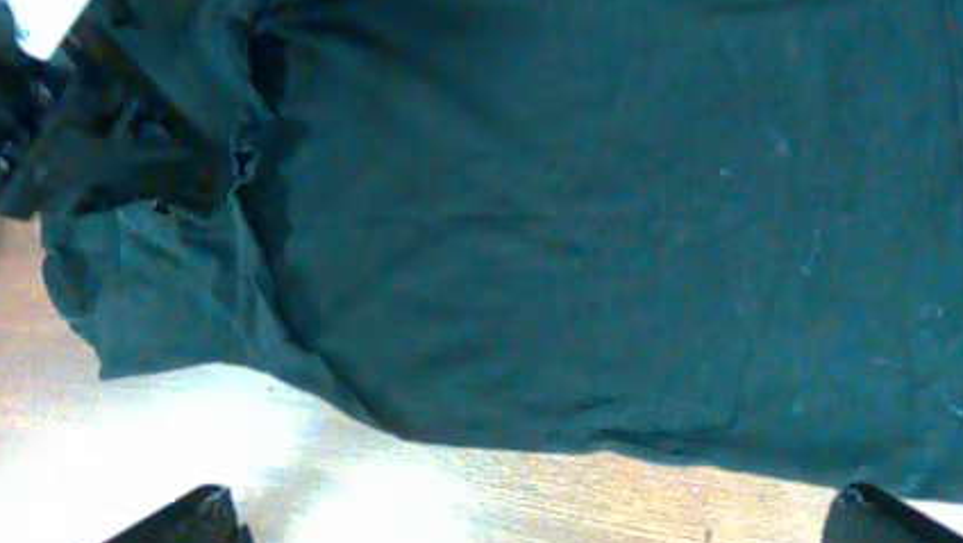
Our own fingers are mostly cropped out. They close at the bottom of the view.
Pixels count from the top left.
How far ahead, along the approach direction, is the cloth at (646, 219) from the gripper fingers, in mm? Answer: Something like 234 millimetres.
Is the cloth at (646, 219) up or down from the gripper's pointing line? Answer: You'd move down.
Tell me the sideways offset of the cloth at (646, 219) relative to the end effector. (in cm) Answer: For the cloth at (646, 219): 4.9 centimetres right.
